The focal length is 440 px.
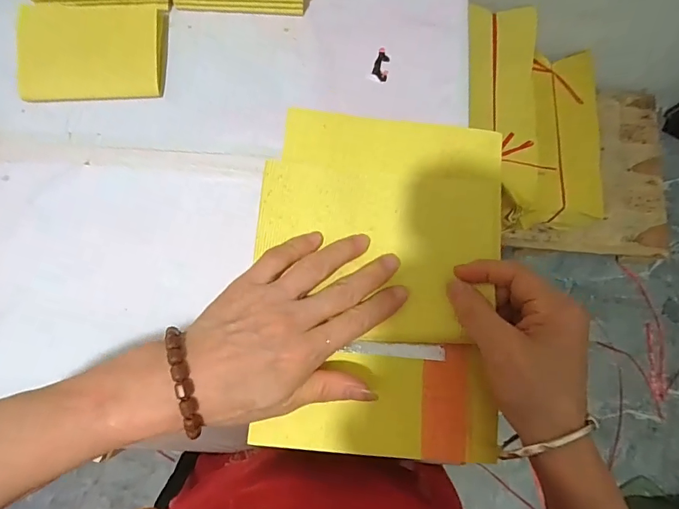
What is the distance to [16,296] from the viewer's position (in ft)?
1.589

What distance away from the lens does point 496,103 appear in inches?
41.39

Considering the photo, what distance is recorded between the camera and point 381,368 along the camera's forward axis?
0.912 feet

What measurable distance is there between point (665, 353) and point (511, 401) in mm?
1487

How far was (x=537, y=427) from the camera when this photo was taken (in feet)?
0.779

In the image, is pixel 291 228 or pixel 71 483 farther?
pixel 71 483

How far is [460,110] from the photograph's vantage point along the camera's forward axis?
20.83 inches

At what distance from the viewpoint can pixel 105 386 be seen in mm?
236

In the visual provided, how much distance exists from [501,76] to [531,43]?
11.1 cm

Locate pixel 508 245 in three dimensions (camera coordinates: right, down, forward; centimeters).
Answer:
(52.8, -2.8, 136.2)

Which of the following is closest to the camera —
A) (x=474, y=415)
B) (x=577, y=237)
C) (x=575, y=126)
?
(x=474, y=415)

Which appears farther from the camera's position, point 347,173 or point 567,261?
point 567,261

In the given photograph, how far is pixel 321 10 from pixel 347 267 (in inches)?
16.50

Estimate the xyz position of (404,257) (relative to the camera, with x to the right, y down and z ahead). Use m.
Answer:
(0.044, 0.002, 0.293)

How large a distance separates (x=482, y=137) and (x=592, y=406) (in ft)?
4.461

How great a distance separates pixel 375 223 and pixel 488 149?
9.8 cm

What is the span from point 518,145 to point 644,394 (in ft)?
2.988

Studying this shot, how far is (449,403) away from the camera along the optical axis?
0.917 feet

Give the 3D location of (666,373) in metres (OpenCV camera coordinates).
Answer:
(1.022, 0.372, 1.360)

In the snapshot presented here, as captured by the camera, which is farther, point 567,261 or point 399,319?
point 567,261

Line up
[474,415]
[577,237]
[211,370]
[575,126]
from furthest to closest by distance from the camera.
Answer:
[577,237] > [575,126] > [474,415] > [211,370]

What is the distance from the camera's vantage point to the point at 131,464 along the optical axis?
1.304 m

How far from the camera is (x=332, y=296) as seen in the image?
0.265 metres
